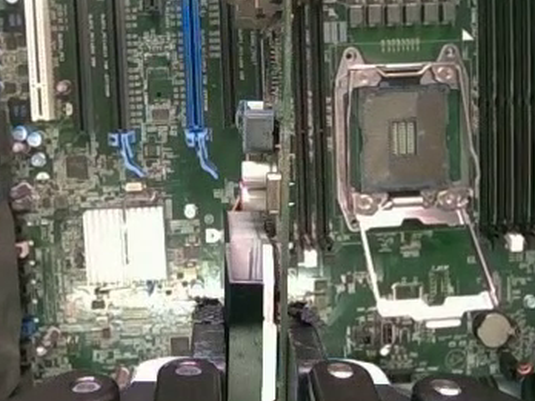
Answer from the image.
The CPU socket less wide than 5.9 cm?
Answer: nope
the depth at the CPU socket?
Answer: 34.0 cm
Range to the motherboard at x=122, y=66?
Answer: 33.2 cm
